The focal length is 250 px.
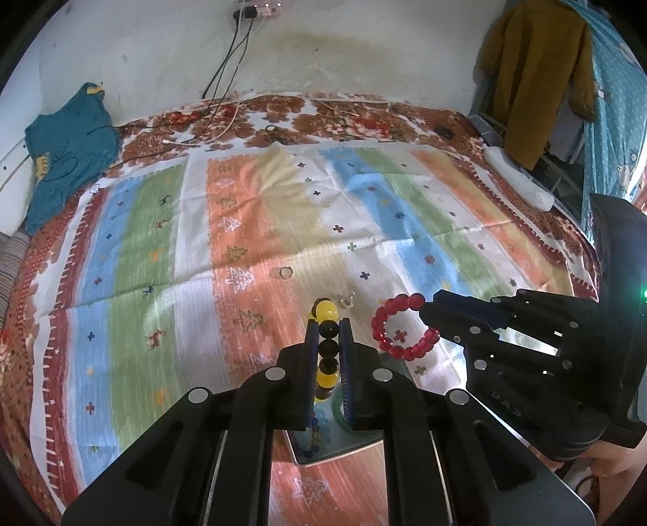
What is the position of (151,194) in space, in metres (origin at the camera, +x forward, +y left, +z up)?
(0.447, 0.405, 0.167)

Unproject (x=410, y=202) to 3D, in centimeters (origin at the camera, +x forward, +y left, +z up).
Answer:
(56.2, -19.9, 15.6)

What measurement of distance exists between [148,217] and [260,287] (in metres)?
0.30

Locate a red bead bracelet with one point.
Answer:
(400,328)

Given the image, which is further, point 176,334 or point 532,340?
point 532,340

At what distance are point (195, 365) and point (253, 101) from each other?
89.5cm

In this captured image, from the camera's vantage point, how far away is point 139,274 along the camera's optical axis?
0.32 meters

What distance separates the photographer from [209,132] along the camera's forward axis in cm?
63.8

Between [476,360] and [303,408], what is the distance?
0.09m

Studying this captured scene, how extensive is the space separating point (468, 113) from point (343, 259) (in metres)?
1.32

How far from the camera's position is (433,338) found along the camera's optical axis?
164mm

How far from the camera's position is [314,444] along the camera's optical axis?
22.9 centimetres

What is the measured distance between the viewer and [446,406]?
6.1 centimetres

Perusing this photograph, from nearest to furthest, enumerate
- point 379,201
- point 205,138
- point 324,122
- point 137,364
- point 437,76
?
point 137,364 < point 379,201 < point 205,138 < point 324,122 < point 437,76

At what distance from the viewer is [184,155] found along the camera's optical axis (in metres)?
0.56

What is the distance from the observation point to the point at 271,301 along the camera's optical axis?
1.132 feet

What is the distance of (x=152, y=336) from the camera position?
0.882 feet

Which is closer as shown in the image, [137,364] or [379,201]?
[137,364]
